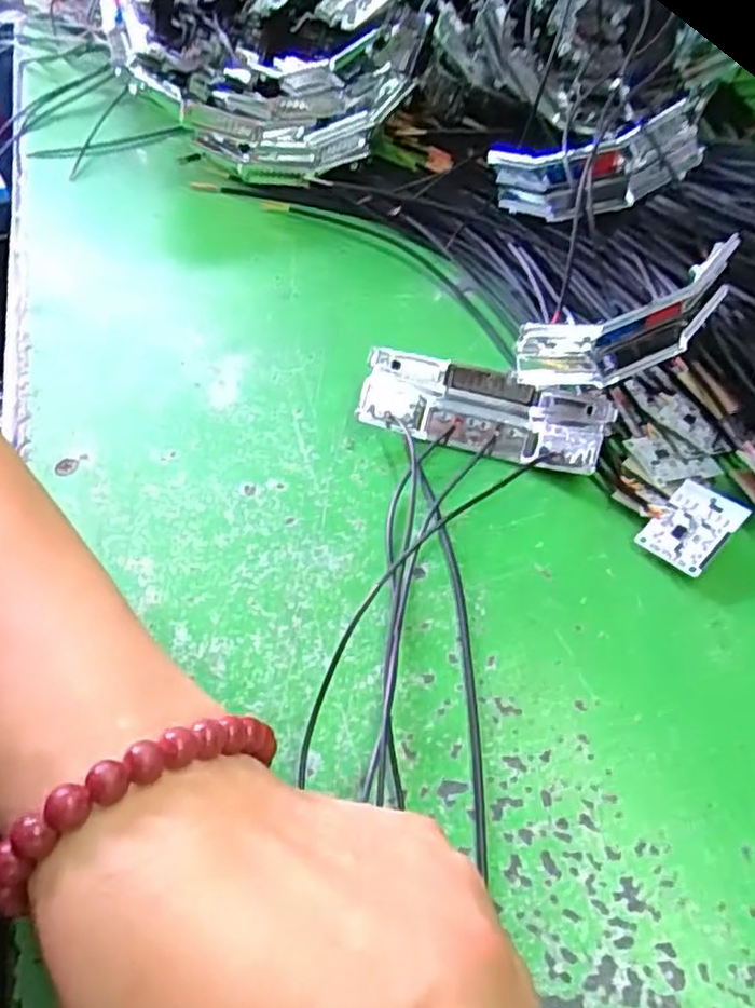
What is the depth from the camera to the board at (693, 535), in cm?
26.7
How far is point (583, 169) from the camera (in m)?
0.34
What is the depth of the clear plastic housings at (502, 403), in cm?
30.2
